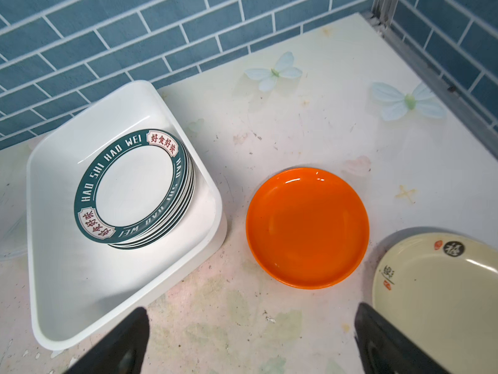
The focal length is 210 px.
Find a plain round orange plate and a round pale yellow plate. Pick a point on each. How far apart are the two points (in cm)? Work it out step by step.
Plain round orange plate: pixel (306, 226), depth ~ 28.1 cm
Round pale yellow plate: pixel (448, 291), depth ~ 22.3 cm
Gap across the image ~ 14.7 cm
Depth gap = 28.1 - 22.3 = 5.8 cm
Total distance = sqrt(gap across the image**2 + depth gap**2) = sqrt(14.7**2 + 5.8**2) = 15.8 cm
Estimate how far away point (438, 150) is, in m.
0.291
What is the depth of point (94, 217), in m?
0.314
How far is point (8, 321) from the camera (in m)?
0.327
